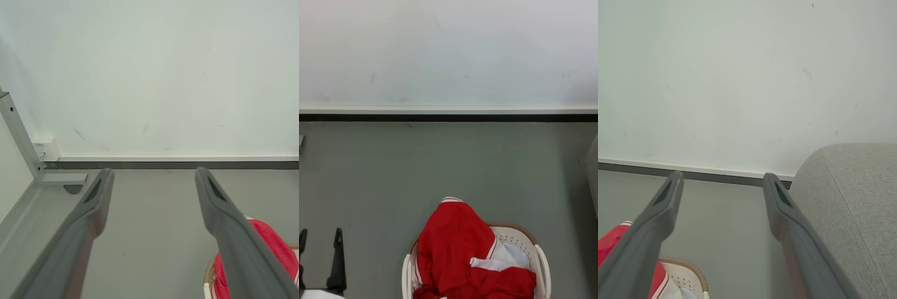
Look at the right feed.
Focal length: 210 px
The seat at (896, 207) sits 275 millimetres from the camera.
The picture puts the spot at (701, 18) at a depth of 562 millimetres.
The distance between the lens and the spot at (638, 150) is 784 millimetres.
